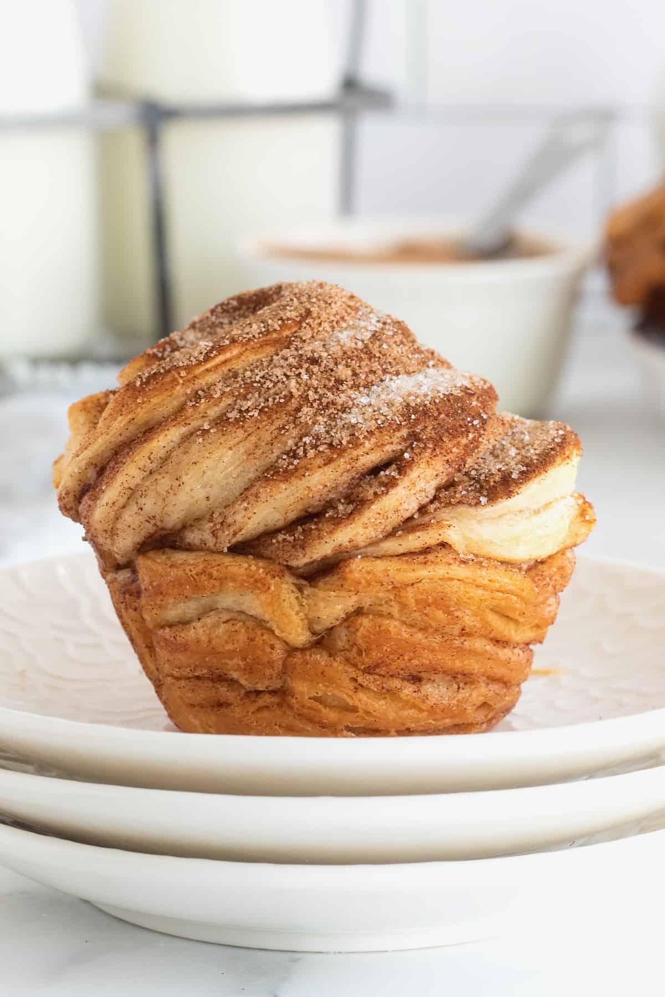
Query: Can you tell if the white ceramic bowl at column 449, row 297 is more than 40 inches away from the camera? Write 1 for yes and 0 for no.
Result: 0
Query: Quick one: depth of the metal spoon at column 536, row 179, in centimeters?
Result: The depth is 61.7 centimeters.
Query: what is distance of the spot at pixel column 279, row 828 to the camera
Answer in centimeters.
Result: 32.6 centimeters.
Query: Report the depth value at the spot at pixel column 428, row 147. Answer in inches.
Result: Close to 31.7 inches.
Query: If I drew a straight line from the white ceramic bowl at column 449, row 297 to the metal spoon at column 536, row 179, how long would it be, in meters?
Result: Close to 0.069 meters.
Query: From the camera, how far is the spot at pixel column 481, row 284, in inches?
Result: Roughly 22.5 inches.
